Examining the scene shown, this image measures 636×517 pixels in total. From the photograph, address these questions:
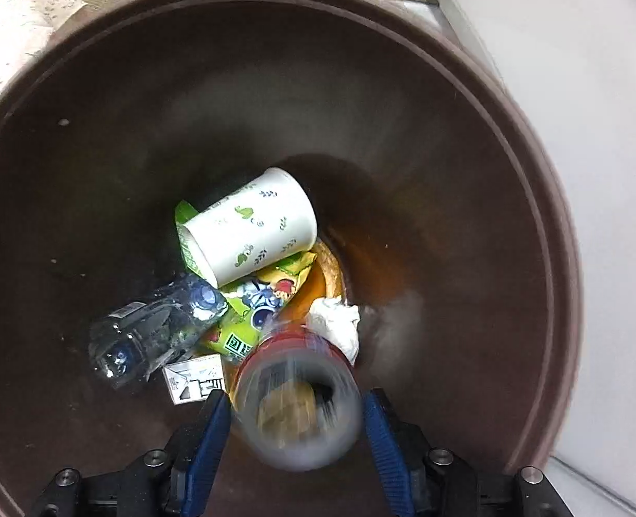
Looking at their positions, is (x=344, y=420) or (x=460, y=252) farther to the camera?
(x=460, y=252)

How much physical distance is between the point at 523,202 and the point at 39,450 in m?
0.241

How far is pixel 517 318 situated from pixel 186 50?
169mm

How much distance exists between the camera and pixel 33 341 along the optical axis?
127mm

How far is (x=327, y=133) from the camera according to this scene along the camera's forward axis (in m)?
0.161

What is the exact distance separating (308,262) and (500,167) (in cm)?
18.8

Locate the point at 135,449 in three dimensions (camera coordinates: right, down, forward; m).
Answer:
(-0.121, 0.121, 0.157)

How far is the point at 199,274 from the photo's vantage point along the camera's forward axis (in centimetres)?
23.3

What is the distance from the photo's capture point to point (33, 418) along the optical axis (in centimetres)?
10.5

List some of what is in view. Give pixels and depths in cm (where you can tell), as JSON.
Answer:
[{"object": "red can", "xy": [302, 418]}, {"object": "plastic bottle", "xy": [151, 329], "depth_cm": 19.9}, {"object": "cup", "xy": [255, 226], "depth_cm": 21.8}, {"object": "bin", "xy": [245, 8]}]

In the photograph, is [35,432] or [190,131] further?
[190,131]

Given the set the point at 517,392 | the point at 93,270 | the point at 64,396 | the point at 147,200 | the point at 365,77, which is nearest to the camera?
the point at 517,392

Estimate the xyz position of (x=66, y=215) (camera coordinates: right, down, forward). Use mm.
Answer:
(-146, -33, 145)

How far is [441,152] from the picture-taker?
0.375 ft

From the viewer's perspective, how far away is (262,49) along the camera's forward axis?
0.383 feet

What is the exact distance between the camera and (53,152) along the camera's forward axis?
115 mm

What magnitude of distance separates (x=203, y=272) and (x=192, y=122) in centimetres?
11.2

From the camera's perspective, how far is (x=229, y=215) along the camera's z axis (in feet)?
0.697
